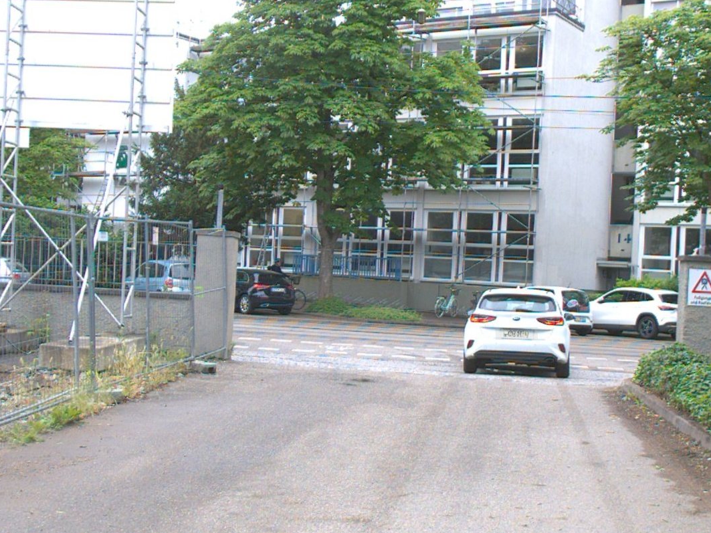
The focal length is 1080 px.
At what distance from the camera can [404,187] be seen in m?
46.9

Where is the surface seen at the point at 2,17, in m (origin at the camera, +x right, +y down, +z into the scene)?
(-5.64, -3.79, 17.14)

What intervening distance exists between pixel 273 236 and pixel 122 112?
33597mm

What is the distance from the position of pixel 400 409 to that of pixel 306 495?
15.5ft

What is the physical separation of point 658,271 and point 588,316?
1486cm

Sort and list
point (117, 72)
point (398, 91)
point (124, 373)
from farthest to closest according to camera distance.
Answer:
point (398, 91) → point (117, 72) → point (124, 373)

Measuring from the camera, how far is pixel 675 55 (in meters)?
33.8

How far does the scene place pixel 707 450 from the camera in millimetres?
9787

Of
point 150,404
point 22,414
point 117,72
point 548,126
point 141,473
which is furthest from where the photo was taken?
point 548,126

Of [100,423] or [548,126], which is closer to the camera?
[100,423]

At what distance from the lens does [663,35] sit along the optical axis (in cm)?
3426

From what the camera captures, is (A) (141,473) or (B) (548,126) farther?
(B) (548,126)

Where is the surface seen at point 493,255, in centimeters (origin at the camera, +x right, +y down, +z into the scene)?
(566, -42, 4468)

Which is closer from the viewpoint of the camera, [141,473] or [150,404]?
[141,473]

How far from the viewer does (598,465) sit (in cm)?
895

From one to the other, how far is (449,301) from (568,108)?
9497 mm

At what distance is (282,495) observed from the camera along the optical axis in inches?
294

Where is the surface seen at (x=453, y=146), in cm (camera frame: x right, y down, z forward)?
(326, -381, 3601)

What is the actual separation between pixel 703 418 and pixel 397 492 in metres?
4.70

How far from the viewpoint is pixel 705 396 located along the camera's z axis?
38.7 ft

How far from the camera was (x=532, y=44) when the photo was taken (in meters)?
46.2

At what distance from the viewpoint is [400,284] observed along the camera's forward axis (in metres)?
45.0

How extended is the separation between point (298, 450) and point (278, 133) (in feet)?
86.1
